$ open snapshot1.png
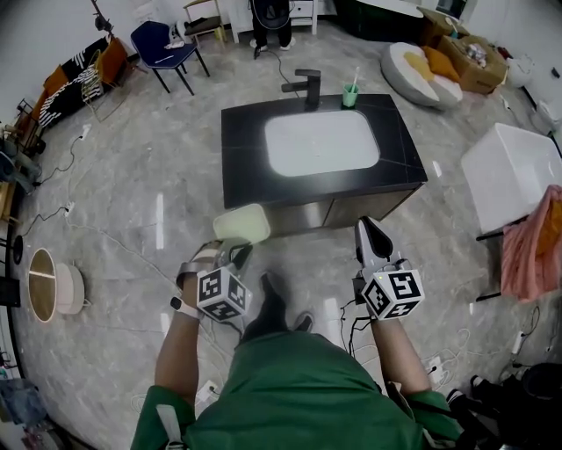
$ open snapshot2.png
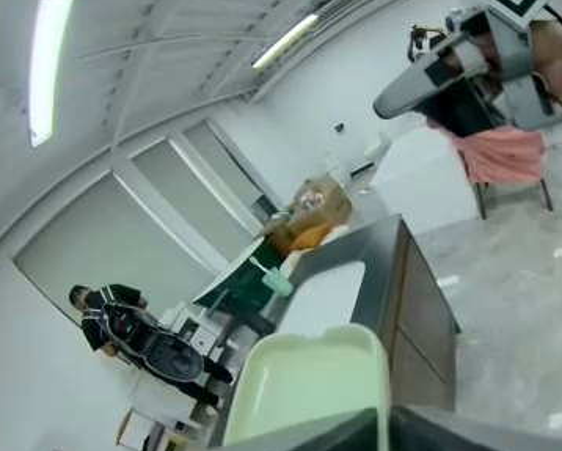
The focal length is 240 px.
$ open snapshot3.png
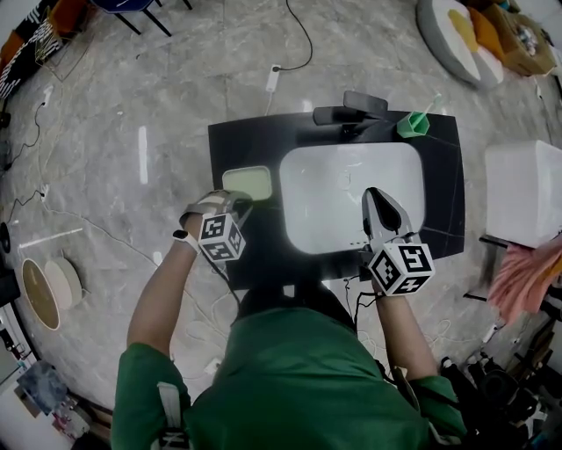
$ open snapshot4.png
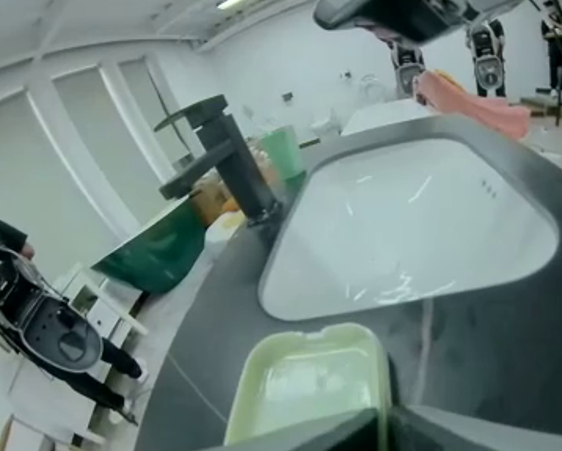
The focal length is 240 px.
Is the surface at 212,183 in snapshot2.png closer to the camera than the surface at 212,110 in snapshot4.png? No
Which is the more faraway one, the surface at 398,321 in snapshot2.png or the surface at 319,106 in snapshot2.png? The surface at 319,106 in snapshot2.png
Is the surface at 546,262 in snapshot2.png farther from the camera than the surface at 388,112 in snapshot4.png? No
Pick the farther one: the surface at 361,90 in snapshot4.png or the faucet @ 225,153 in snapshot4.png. The surface at 361,90 in snapshot4.png
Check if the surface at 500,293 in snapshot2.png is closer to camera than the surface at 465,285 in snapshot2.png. Yes
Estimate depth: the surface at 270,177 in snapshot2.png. 4.768 metres
